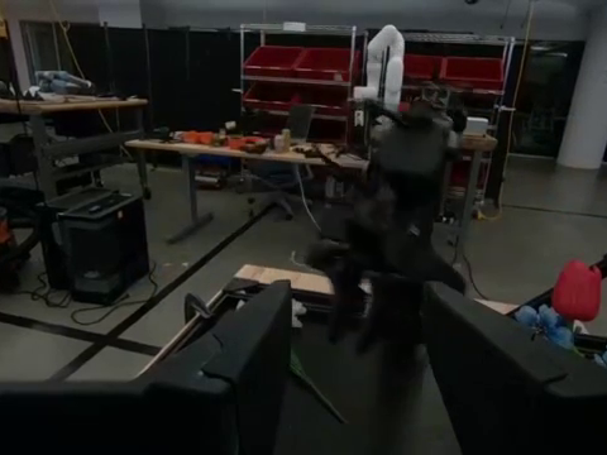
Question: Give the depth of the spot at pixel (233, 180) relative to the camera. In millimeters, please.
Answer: 5201 millimeters

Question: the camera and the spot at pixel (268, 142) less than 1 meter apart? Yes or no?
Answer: No

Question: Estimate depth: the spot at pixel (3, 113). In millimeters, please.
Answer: 3403 millimeters

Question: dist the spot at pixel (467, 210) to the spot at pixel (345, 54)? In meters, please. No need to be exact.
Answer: 2.31 meters

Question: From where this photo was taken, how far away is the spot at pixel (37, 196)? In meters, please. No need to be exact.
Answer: 3.45 meters

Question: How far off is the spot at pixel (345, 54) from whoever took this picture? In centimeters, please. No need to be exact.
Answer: 441 centimeters

